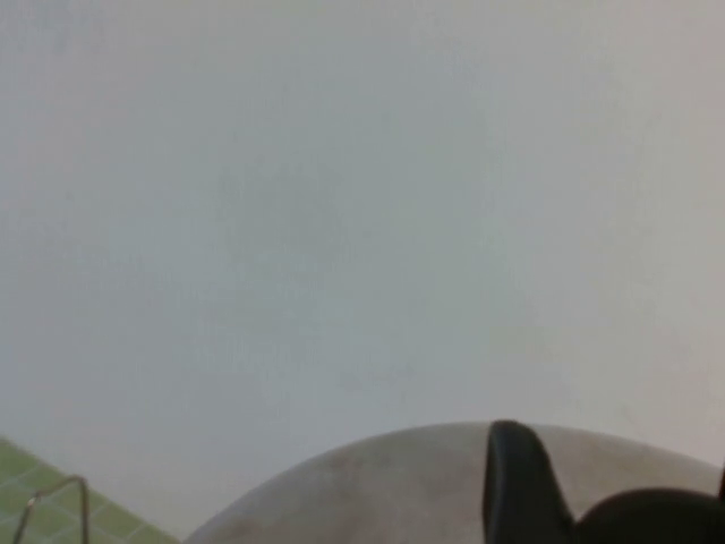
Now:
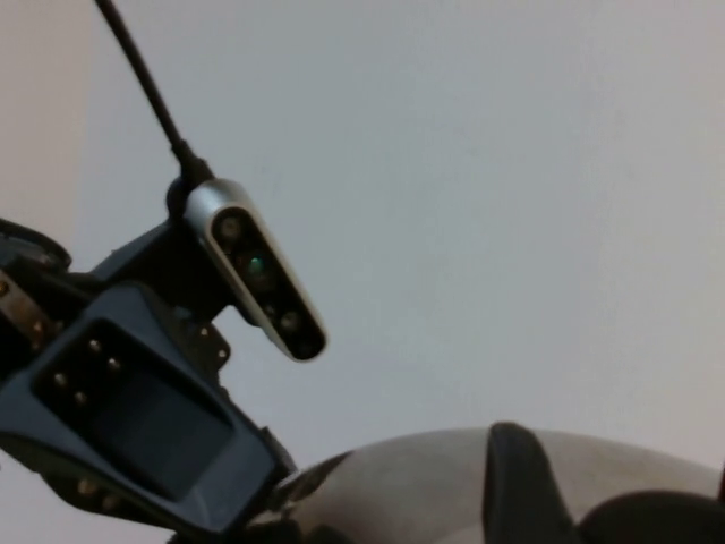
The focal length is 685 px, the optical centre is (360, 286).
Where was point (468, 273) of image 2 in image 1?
[163, 103]
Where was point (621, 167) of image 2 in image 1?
out of view
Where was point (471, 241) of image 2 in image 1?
[164, 66]
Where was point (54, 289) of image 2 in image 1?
moved
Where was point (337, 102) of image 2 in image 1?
out of view
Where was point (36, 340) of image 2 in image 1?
moved
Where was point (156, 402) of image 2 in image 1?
moved
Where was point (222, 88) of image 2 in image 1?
out of view
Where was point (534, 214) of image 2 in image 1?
[230, 35]
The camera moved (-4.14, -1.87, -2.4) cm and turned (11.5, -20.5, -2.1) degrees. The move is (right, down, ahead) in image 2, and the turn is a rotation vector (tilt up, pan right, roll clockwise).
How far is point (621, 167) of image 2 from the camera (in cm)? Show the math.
Match in image 1: out of view, so can't triangulate
Depth by eye ≈ 50.2 cm
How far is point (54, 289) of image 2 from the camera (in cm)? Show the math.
Match in image 1: it moved, so can't triangulate
Depth by eye ≈ 17.9 cm
